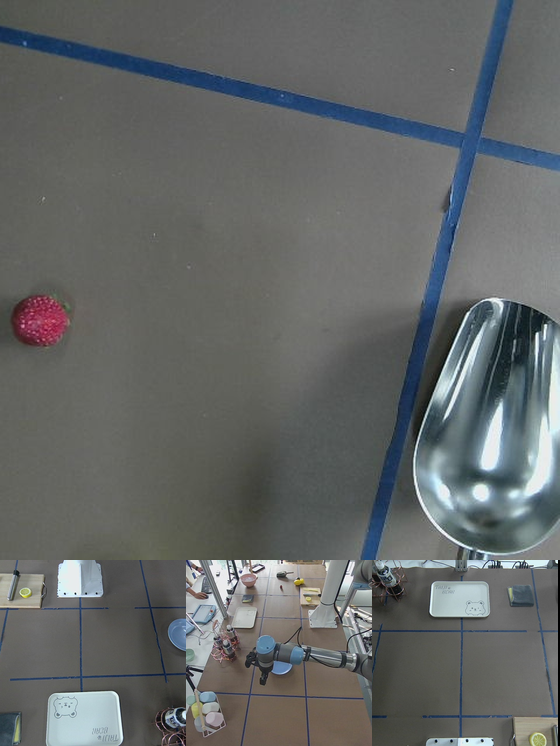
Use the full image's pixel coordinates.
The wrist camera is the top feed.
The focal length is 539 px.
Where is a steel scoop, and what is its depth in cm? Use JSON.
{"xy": [498, 448], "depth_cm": 33.2}
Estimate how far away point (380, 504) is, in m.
0.36
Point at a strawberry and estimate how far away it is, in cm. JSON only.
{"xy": [40, 321], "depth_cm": 32.4}
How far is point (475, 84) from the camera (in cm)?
34.0
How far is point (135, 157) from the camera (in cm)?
34.2
